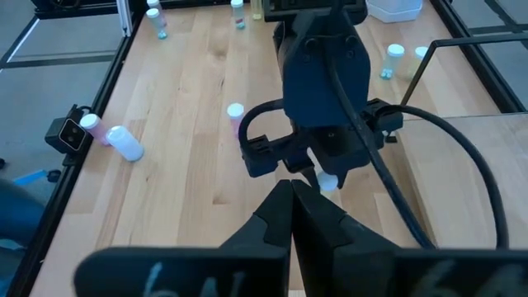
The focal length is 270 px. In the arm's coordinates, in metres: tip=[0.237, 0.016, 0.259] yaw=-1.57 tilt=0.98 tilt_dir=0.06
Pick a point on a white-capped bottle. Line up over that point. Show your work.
White-capped bottle: at (121, 139)
Going straight down, the gripper lands at: (290, 289)
Gap right in the image ~ -0.247 m
Gap up in the image ~ 0.198 m
Image right, in the arm's axes = (cos(yaw), sin(yaw)) = (cos(-1.57), sin(-1.57)) = (0.001, -1.000)
Image up, in the arm's axes = (-sin(yaw), cos(yaw)) = (1.000, 0.001)
Move = gap right * image right + gap up * image up = -0.247 * (0.001, -1.000) + 0.198 * (1.000, 0.001) = (0.198, 0.247) m
Goal = tip + move = (0.237, 0.016) + (0.198, 0.247) = (0.435, 0.263) m
Length of the move = sqrt(0.198**2 + 0.247**2) = 0.317 m
Already lined up (within 0.02 m)? 0.317 >= 0.02, so no
